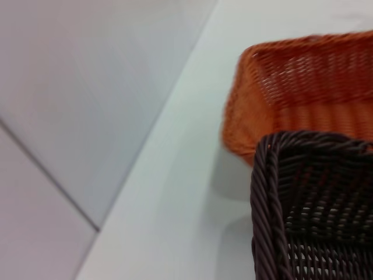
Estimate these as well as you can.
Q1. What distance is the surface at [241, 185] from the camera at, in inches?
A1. It's 18.4 inches away.

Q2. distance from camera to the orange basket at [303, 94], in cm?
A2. Its depth is about 50.3 centimeters.

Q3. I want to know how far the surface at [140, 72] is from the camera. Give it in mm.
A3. Roughly 545 millimeters from the viewpoint.

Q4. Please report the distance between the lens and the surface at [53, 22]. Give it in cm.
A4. Depth: 38.5 centimeters.

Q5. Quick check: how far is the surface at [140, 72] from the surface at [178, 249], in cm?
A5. I'd say 27.1 centimeters.

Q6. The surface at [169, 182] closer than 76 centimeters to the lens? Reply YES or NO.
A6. YES

